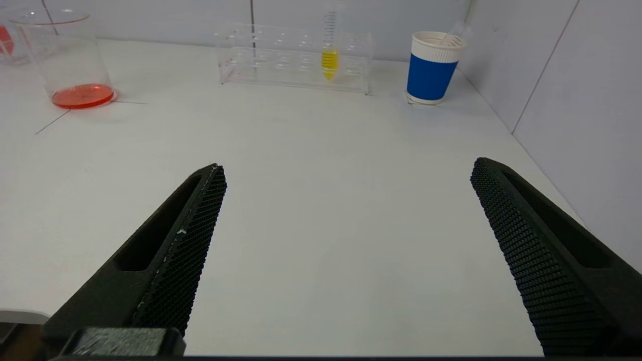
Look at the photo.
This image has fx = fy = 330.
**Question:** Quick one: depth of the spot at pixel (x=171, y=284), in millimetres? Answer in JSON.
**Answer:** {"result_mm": 81}

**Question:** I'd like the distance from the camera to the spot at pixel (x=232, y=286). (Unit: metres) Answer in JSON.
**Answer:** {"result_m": 0.237}

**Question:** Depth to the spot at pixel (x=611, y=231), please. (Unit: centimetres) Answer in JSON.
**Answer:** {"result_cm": 28.9}

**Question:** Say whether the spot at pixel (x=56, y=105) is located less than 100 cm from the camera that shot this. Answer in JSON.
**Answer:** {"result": true}

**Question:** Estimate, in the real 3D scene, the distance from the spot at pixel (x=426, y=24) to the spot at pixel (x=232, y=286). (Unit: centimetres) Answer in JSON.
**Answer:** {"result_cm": 60.1}

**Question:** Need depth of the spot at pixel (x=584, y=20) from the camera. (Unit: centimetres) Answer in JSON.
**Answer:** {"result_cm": 33.6}

